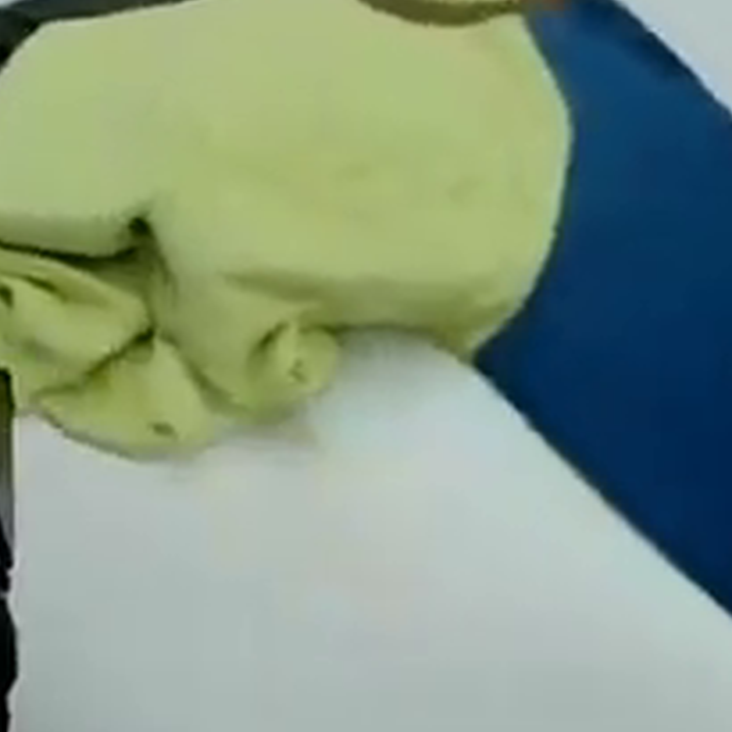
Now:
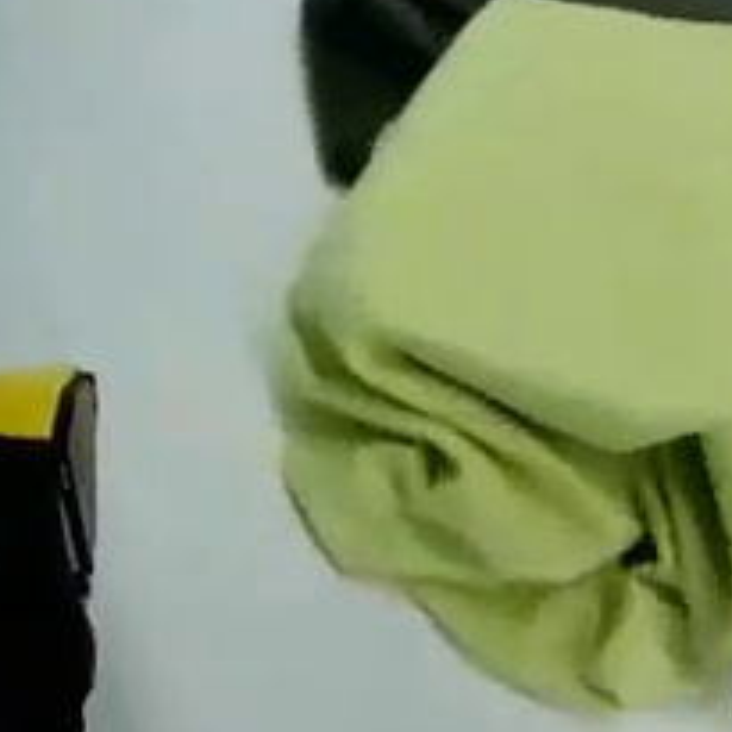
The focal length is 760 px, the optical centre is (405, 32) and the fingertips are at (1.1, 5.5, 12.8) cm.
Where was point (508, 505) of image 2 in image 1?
[60, 313]
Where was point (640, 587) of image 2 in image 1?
[158, 340]
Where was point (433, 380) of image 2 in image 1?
out of view
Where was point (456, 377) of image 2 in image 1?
[13, 246]
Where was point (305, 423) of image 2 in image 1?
out of view
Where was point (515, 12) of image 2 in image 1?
[49, 36]
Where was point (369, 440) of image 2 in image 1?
out of view
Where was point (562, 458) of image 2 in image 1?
[86, 273]
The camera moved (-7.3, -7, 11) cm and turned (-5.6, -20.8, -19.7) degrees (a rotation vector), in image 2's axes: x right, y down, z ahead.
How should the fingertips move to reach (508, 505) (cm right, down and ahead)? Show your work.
Match in image 1: (60, 313)
Lens distortion: too large to triangulate
Depth ≈ 15.5 cm
Right of the camera ≈ 2.5 cm
Down from the camera ≈ 11.3 cm
Offset = (right, down, depth) - fingertips = (2.5, 11.3, 15.5) - (1.1, 5.5, 12.8) = (1.4, 5.8, 2.7) cm
Between the fingers? no
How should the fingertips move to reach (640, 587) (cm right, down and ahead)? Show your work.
Match in image 1: (158, 340)
Lens distortion: too large to triangulate
Depth ≈ 13.4 cm
Right of the camera ≈ 5.4 cm
Down from the camera ≈ 12.7 cm
Offset = (right, down, depth) - fingertips = (5.4, 12.7, 13.4) - (1.1, 5.5, 12.8) = (4.3, 7.2, 0.6) cm
Between the fingers? no
